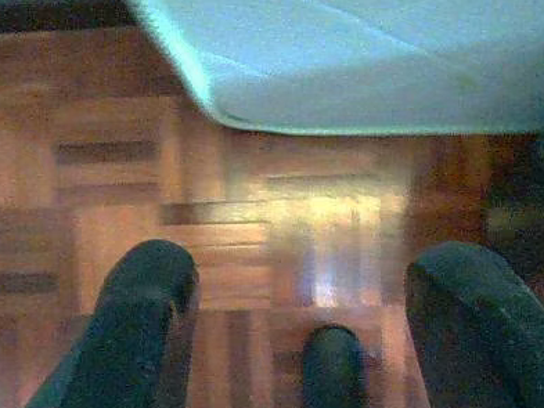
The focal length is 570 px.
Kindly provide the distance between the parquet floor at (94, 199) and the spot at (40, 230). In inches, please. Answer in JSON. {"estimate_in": 2.8}
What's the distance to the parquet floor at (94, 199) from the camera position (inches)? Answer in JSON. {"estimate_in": 25.8}
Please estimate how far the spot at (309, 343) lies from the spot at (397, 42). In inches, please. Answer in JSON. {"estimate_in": 13.9}
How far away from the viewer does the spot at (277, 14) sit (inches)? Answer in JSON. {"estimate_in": 13.5}
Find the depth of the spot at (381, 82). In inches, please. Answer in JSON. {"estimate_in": 18.3}
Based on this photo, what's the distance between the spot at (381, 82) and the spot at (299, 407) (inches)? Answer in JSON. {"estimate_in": 14.6}
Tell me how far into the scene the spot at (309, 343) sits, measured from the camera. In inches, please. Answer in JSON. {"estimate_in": 24.3}
